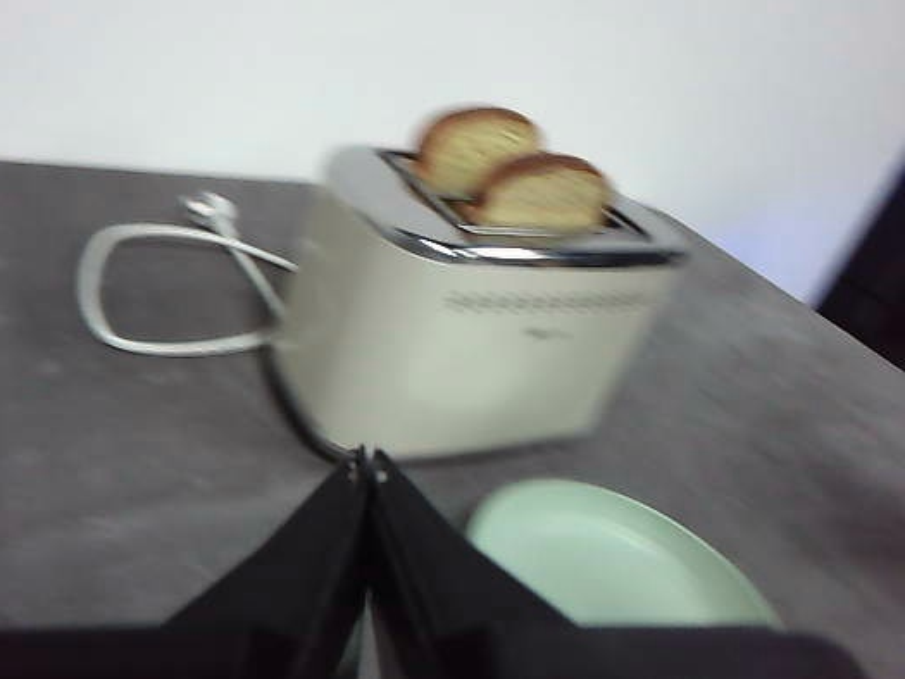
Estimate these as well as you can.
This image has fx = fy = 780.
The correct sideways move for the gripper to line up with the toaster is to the right.
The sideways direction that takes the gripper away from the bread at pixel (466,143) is left.
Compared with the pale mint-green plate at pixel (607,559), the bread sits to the left in the photo.
